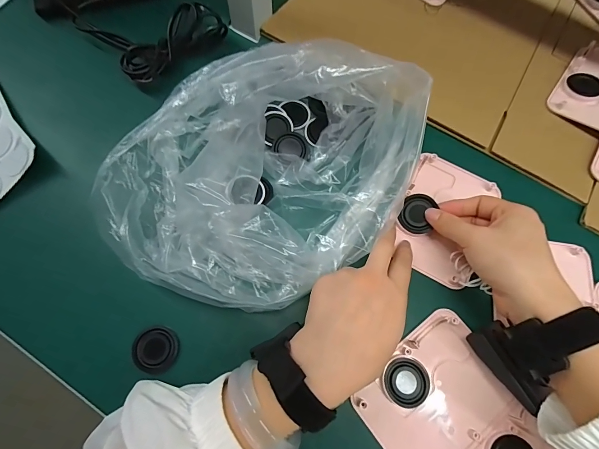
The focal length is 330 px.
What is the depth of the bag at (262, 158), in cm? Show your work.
Opposite edges: (97, 175), (412, 175)
Physical size ~ 28.2 cm
Size in pixels = 412 - 97 = 315 px
Distance from the camera = focal length * physical size / size in pixels = 330 * 28.2 / 315 = 29.5 cm
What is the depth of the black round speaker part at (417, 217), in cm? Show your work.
Opposite edges: (426, 194), (411, 233)
Physical size ~ 4.1 cm
Size in pixels = sqrt((426 - 411)**2 + (233 - 194)**2) = 42 px
Distance from the camera = focal length * physical size / size in pixels = 330 * 4.1 / 42 = 32.2 cm
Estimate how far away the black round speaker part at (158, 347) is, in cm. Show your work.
Opposite edges: (156, 326), (156, 374)
Physical size ~ 4.3 cm
Size in pixels = 374 - 326 = 48 px
Distance from the camera = focal length * physical size / size in pixels = 330 * 4.3 / 48 = 29.6 cm
